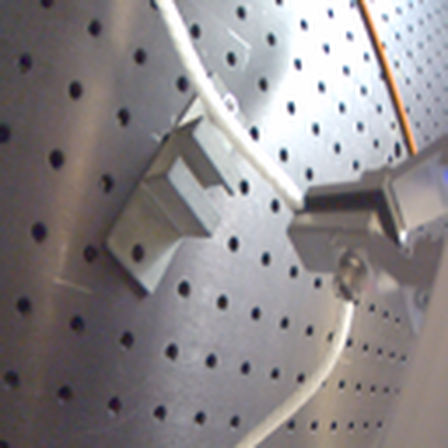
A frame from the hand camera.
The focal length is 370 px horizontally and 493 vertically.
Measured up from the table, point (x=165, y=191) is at 2 cm.
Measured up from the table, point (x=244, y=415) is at 0 cm.
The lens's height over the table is 16 cm.
